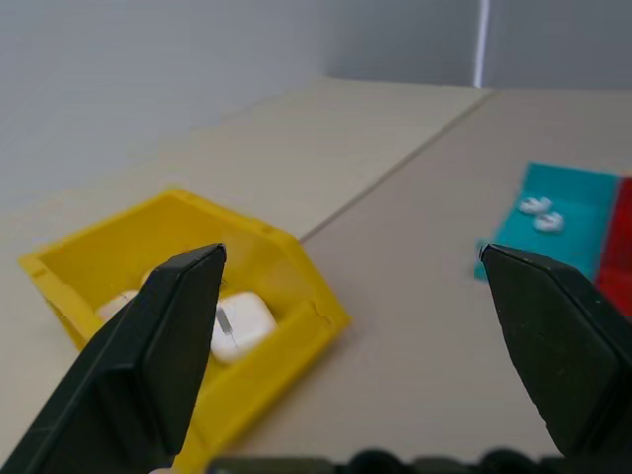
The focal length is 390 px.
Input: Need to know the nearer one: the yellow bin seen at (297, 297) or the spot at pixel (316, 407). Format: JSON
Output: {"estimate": "spot at pixel (316, 407)"}
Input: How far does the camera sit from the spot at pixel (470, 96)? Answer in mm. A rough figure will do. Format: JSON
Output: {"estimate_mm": 682}
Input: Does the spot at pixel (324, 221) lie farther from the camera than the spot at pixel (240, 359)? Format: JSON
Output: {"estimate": true}
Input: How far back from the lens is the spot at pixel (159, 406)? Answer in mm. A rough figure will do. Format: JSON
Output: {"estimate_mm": 64}
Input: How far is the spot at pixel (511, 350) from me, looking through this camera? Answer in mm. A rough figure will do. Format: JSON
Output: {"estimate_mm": 87}
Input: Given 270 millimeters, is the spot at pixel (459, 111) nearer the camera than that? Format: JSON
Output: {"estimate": false}
